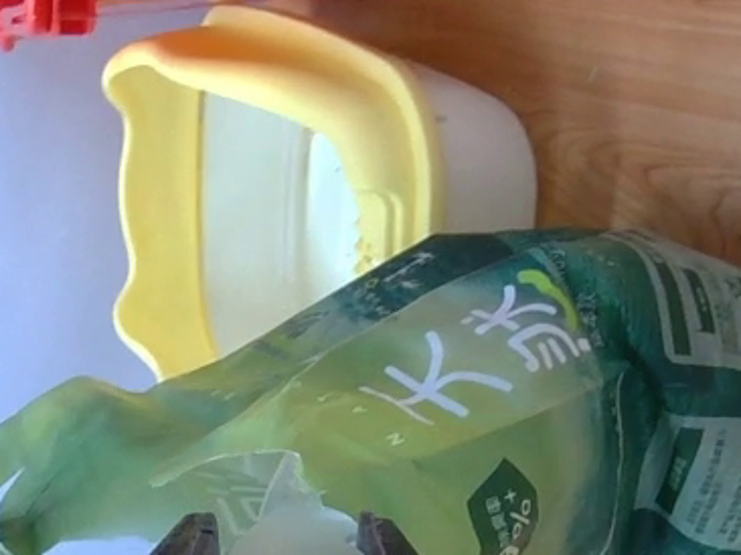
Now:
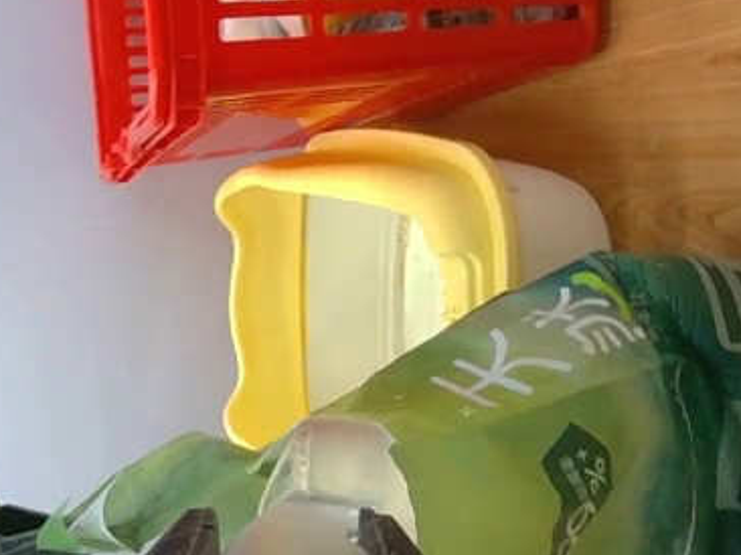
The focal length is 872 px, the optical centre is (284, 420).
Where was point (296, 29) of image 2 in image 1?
out of view
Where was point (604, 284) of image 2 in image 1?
[552, 286]
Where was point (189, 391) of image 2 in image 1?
[75, 278]
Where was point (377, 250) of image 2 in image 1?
[281, 138]
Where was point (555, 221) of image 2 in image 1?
[482, 159]
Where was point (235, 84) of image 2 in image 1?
out of view
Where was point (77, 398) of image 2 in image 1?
out of view
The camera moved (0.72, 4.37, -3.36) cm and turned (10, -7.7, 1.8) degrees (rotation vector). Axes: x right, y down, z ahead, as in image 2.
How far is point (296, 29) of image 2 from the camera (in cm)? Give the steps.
Same point in image 1: out of view, so can't triangulate
Depth by eye ≈ 40.0 cm
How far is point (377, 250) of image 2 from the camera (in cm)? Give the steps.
Same point in image 1: (281, 138)
Lens distortion: small
With the camera's turn undone = (281, 138) rotated by (-10, 7.7, -1.8) degrees = (391, 296)
Disparity in y = 296 − 250 = 46 px
Pixels from centre = 296 − 420 = -124 px
Depth = (focal length × move down − pixels from centre × move ahead) ÷ disparity = (872 × 4.37 − (-124) × (-3.36)) ÷ 46 = (3810.64 − 416.64) ÷ 46 = 3394 ÷ 46 = 73.8 cm
